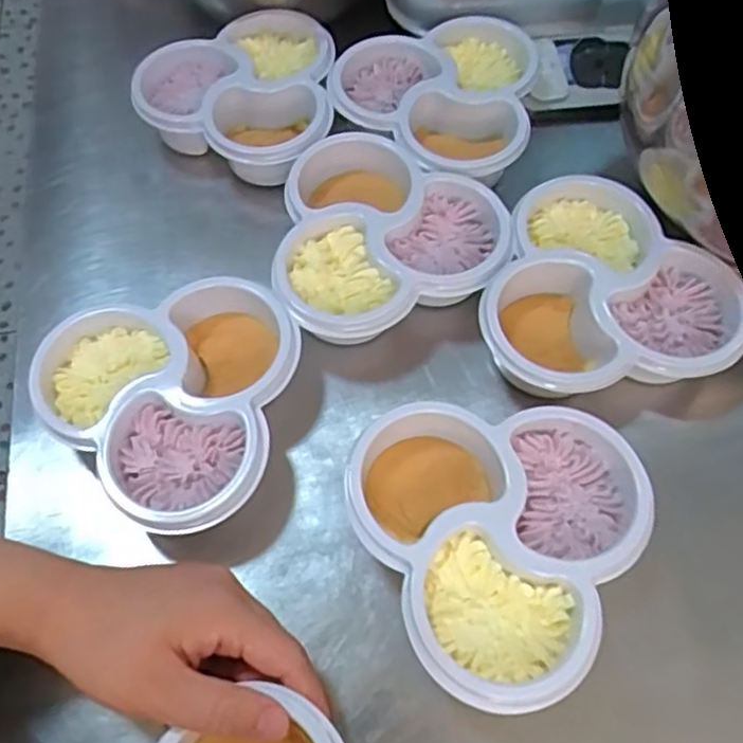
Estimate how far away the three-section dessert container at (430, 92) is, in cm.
49.1
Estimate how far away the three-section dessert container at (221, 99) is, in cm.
50.7
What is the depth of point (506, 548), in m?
0.33
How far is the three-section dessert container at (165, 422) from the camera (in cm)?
38.9
